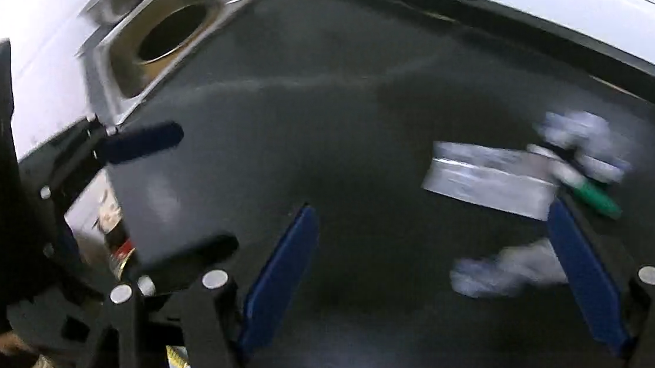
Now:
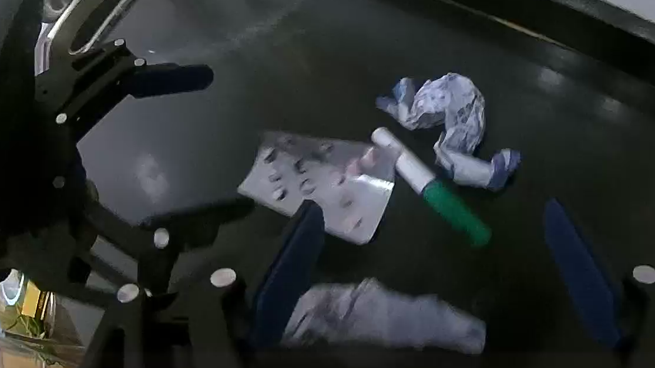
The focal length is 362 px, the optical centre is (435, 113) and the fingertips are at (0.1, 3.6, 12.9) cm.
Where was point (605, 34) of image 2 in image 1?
out of view
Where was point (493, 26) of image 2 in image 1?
[597, 85]
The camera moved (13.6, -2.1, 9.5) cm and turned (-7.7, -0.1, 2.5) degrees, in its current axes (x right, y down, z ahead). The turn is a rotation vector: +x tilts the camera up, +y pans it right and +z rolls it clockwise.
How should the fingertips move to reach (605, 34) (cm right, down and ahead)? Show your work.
In image 1: out of view, so can't triangulate
Depth by eye ≈ 22.4 cm
Right of the camera ≈ 11.6 cm
Down from the camera ≈ -5.4 cm
Offset = (right, down, depth) - fingertips = (11.6, -5.4, 22.4) - (0.1, 3.6, 12.9) = (11.5, -9.0, 9.5) cm
Between the fingers? no
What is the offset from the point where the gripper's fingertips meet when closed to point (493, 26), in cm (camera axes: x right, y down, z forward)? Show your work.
In image 1: (597, 85)
Lens distortion: too large to triangulate
Depth by eye ≈ 27.4 cm
Right of the camera ≈ 4.5 cm
Down from the camera ≈ -6.8 cm
Offset = (right, down, depth) - fingertips = (4.5, -6.8, 27.4) - (0.1, 3.6, 12.9) = (4.4, -10.4, 14.5) cm
Between the fingers? no
